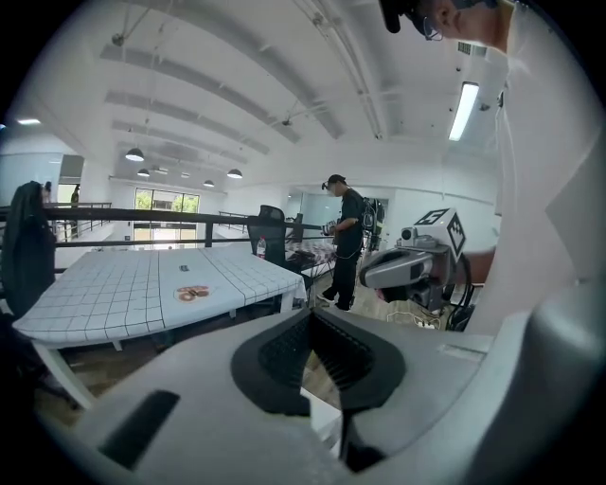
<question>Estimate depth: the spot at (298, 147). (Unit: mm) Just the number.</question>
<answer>4078</answer>
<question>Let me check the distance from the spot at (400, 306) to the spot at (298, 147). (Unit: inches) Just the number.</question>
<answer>191.8</answer>
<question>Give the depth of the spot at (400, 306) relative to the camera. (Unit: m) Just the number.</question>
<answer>1.890</answer>
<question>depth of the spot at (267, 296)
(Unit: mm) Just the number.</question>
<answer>622</answer>
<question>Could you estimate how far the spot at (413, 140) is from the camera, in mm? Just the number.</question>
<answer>2414</answer>
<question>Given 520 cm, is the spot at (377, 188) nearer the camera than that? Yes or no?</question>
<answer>yes</answer>
